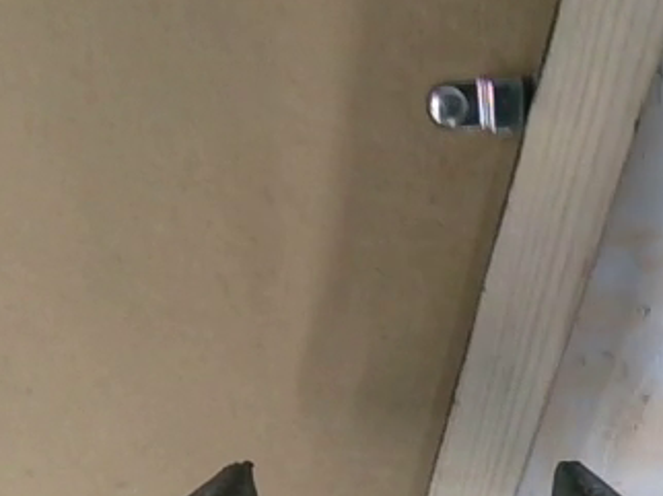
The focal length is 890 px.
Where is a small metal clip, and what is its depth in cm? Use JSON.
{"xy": [480, 103], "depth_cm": 13.7}
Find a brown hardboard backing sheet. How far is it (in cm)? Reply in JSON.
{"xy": [25, 215], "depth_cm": 16.0}
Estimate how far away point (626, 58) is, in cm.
13.0
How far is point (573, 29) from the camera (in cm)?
12.9
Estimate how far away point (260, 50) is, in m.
0.139
